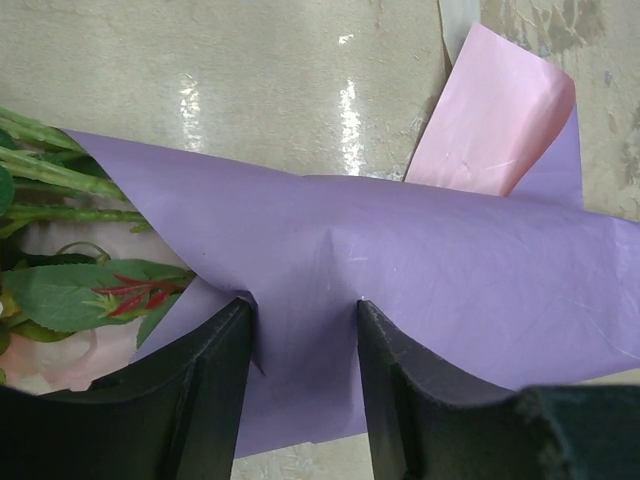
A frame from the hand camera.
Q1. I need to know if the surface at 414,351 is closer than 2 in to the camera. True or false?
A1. false

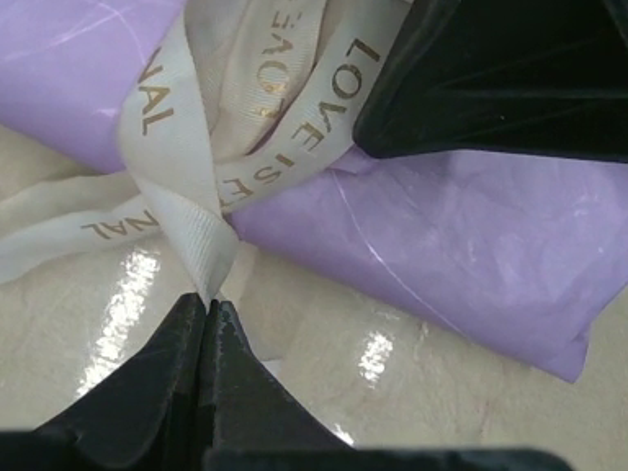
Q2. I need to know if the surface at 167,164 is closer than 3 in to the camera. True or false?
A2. false

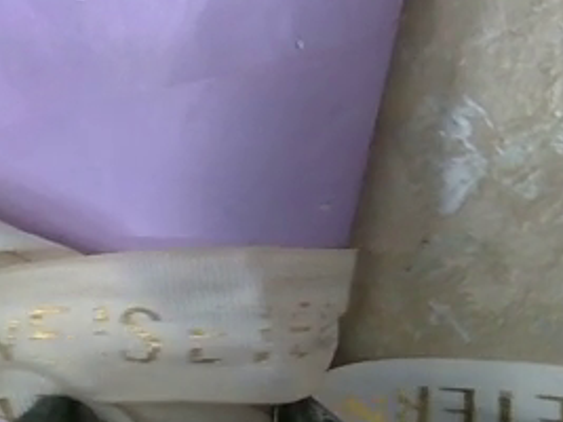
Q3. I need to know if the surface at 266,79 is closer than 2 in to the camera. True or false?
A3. false

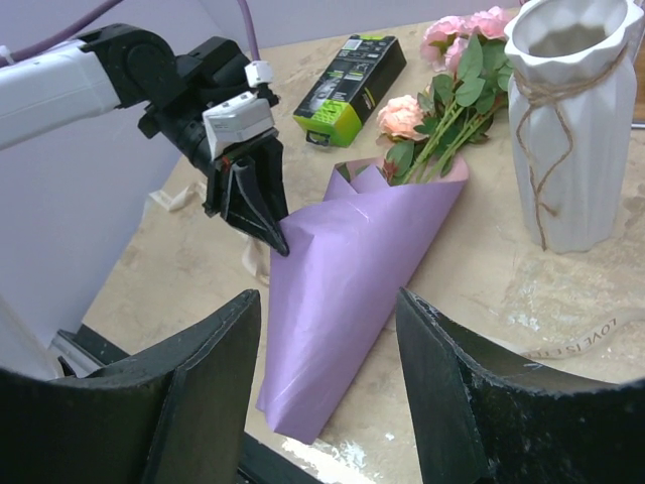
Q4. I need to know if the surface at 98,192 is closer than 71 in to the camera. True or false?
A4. true

